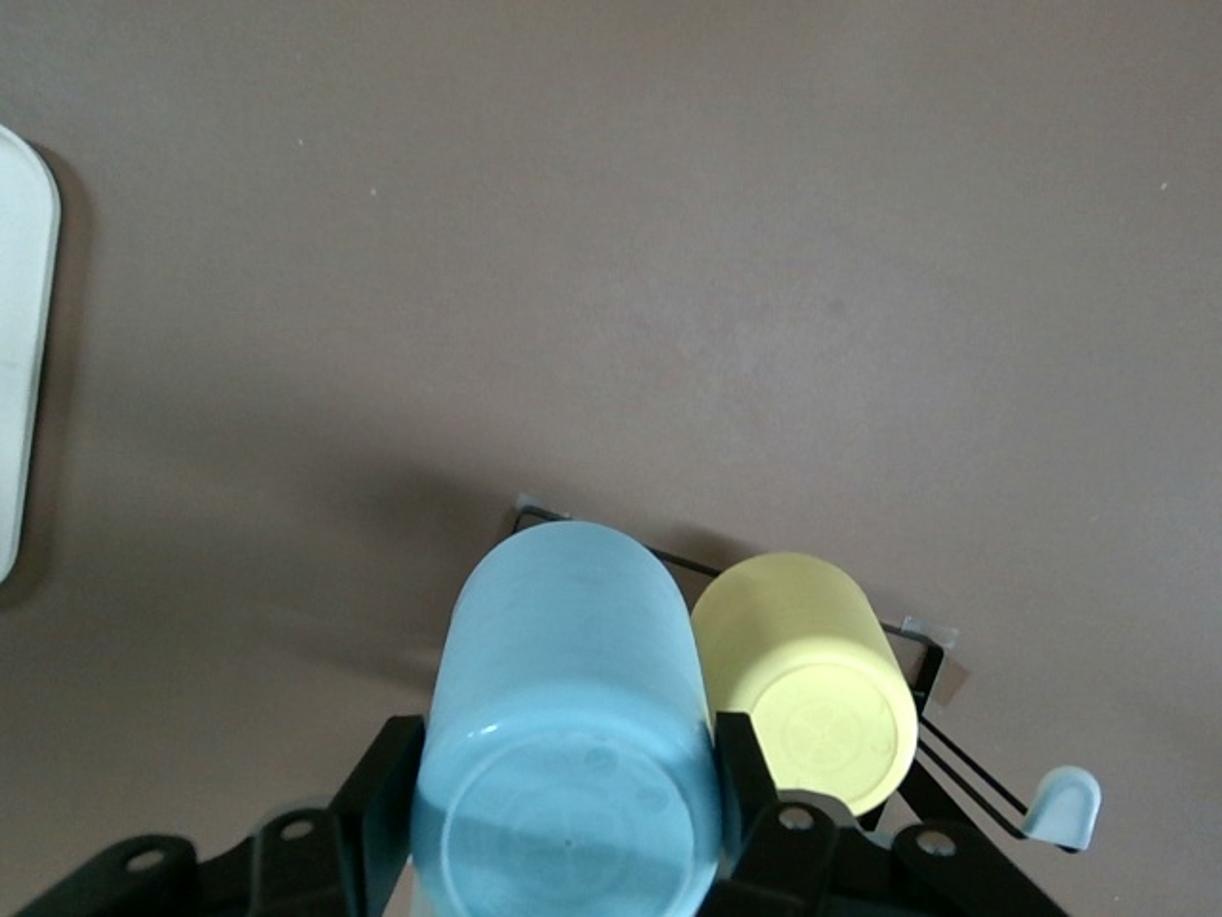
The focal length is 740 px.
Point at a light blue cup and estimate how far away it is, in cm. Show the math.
Pixel: (566, 788)
Edge pixels: (430, 719), (707, 719)
Apparent size = 707 - 430 = 277 px
True size ≈ 5.3 cm
Depth = focal length * true size / apparent size = 740 * 5.3 / 277 = 14.2 cm
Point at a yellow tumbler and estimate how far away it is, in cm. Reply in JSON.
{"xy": [791, 640], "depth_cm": 21.7}
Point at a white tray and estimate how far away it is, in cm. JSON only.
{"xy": [23, 358], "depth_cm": 33.4}
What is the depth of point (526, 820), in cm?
13.0
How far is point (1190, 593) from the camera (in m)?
0.39
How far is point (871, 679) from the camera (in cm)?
21.2
